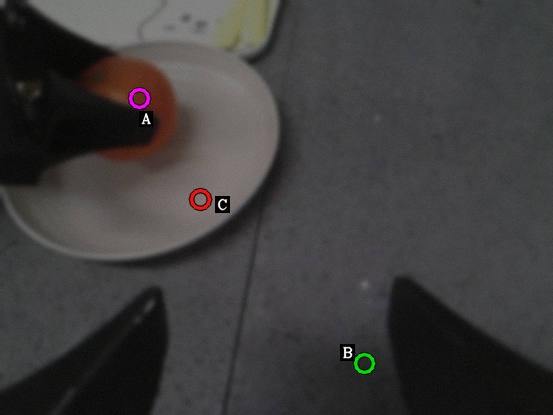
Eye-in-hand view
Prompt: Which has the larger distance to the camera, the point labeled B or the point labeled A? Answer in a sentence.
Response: Comparing the point labeled B with the point labeled A, the object at greater depth is the point labeled A.

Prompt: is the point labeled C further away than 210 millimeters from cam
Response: yes

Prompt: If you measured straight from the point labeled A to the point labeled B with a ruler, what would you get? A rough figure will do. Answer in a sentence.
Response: The point labeled A and the point labeled B are 213 millimeters apart.

